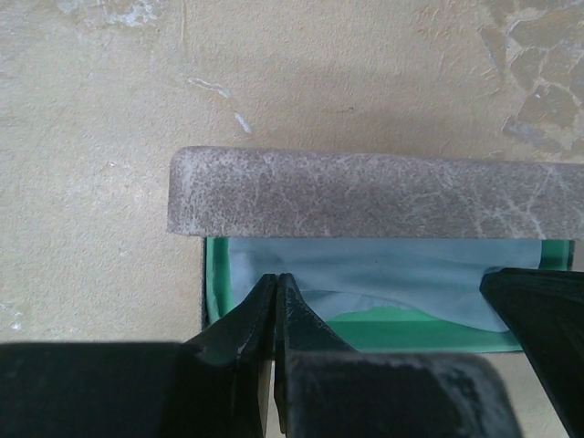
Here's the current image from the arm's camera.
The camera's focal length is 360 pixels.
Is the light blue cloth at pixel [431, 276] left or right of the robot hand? right
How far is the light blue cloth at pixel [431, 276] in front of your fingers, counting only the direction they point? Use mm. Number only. 7
